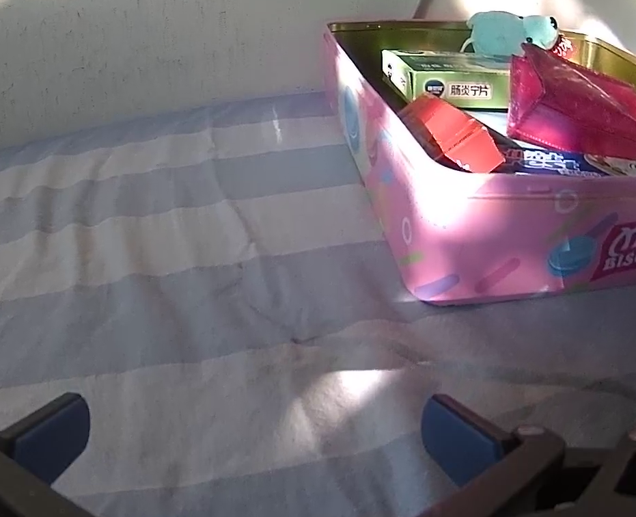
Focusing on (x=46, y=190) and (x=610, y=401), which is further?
(x=46, y=190)

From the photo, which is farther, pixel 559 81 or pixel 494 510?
pixel 559 81

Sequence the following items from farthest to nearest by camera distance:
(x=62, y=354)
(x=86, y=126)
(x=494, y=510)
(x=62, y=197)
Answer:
(x=86, y=126)
(x=62, y=197)
(x=62, y=354)
(x=494, y=510)

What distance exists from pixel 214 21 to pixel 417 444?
15.33 inches

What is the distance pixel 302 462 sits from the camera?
0.182 metres

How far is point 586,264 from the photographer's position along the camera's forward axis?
238mm

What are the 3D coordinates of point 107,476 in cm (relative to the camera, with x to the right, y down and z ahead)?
(-8.0, 8.5, 17.3)

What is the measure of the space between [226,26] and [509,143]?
0.270 m

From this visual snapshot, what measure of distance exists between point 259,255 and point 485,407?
14.3cm

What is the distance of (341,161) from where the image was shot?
36.1 centimetres

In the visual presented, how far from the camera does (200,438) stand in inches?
7.46

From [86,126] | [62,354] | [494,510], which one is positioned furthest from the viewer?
[86,126]

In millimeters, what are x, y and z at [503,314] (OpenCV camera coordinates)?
(92, 27, 241)

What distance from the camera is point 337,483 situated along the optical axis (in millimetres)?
175

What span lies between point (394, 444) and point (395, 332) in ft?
0.195

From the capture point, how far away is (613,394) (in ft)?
0.661

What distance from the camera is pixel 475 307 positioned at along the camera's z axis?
24.5 cm

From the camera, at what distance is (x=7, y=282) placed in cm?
26.0

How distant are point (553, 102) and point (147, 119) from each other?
0.341 meters

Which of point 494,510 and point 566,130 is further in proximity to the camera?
point 566,130

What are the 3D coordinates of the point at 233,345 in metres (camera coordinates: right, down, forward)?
(-0.038, 0.039, 0.228)

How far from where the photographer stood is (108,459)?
0.180m

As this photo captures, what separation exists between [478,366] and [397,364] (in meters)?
0.037
